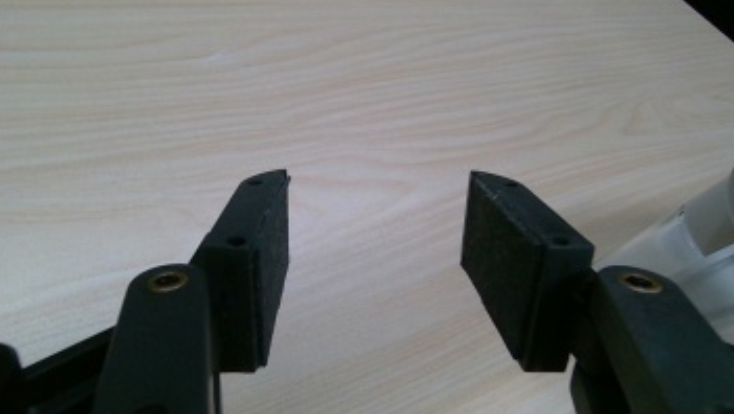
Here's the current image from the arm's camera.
With pixel (272, 193) set to zero depth, pixel (302, 176) sits at 5.3 inches.
Taking depth into account, pixel (674, 136) and pixel (295, 76) are 12.0 inches apart.
The depth of pixel (450, 333) exceeds that of pixel (3, 281) by 1.8 inches.
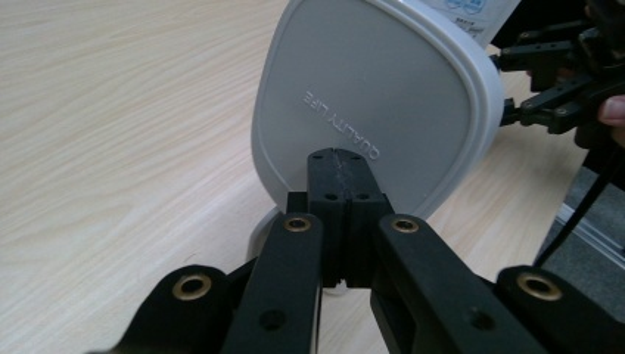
With the grey lid located at (376, 103) set to zero depth, pixel (183, 130) sits at 6.5 inches.
Taking depth into account, the grey lid located at (376, 103) and pixel (34, 16) are 15.7 inches apart.
The depth of pixel (624, 226) exceeds that of pixel (140, 129) by 32.7 inches.
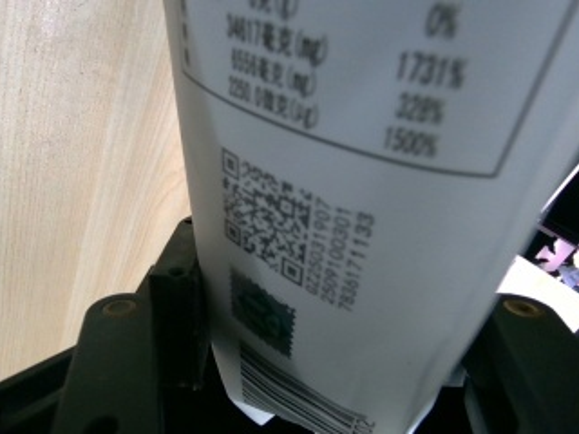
With pixel (408, 355) set to zero depth, pixel (17, 78) sits at 3.6 inches.
Taking depth into account, pixel (313, 328) and the bottle located at (351, 181) are 1.2 inches apart.
The depth of pixel (145, 53) exceeds that of pixel (313, 297) by 5.1 inches.
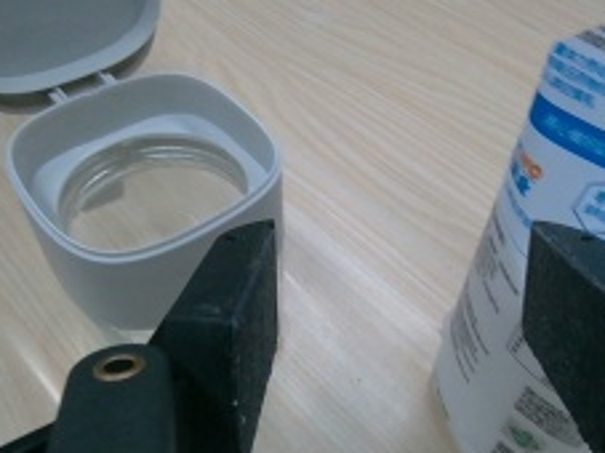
With pixel (526, 451) set to zero depth, pixel (198, 43) sits at 9.2 inches.
Taking depth into account, the jar located at (142, 195) and pixel (251, 166) are 5.2 inches apart.
The depth of the jar located at (142, 195) exceeds that of pixel (574, 350) by 8.9 inches.
